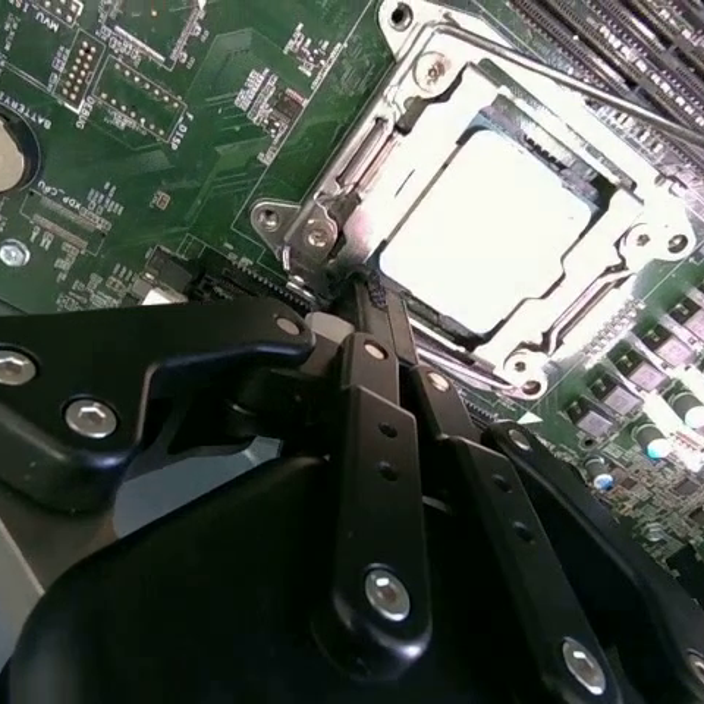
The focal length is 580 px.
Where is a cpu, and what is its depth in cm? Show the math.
Location: (487, 220)
Opposite edges: (436, 308), (545, 164)
Size in pixels = sqrt((545 - 436)^2 + (308 - 164)^2) = 181 px
Physical size: about 4.4 cm
Distance = focal length * physical size / size in pixels = 580 * 4.4 / 181 = 14.1 cm
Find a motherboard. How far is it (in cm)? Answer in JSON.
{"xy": [153, 132], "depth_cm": 14.2}
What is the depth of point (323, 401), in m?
0.11
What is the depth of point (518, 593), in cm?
7.3
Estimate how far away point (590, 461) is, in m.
0.19
